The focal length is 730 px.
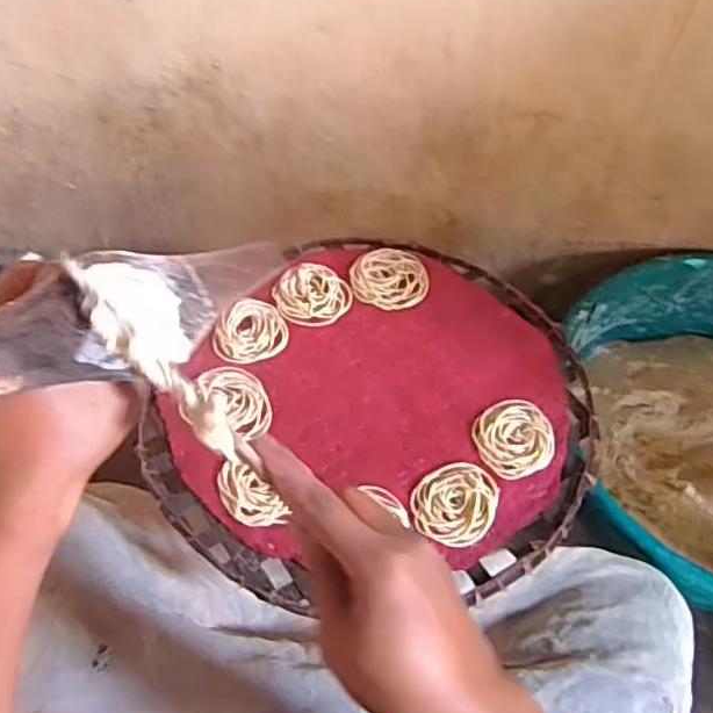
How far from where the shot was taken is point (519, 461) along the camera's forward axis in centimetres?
59.8

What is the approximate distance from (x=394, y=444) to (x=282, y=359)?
13.1cm

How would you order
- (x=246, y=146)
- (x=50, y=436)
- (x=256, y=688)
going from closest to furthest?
(x=50, y=436)
(x=256, y=688)
(x=246, y=146)

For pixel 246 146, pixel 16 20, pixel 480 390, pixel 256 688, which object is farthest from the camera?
pixel 246 146

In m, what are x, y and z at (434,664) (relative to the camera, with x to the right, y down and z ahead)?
(0.034, 0.133, 0.298)

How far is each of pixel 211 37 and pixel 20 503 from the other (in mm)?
547

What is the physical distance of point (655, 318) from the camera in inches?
37.13

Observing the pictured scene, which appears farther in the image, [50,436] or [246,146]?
[246,146]

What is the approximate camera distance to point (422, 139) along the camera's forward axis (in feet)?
2.667

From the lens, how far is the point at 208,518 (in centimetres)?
55.8

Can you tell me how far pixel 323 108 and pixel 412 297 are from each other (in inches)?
9.30

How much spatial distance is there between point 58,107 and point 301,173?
10.47 inches

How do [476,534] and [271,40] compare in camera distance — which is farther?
[271,40]

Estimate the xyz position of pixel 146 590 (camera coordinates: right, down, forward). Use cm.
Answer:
(-17.0, 19.1, 56.6)

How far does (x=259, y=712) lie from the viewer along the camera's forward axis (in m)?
0.508

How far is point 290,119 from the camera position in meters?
0.805

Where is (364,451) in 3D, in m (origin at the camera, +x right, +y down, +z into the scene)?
(0.006, 0.081, 0.603)

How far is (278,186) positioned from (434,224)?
19.1cm

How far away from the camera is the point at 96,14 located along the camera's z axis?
72.4cm

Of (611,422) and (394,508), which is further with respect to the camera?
(611,422)

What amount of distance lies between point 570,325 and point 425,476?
0.312 metres

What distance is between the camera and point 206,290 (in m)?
0.404

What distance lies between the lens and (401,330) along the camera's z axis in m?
0.688
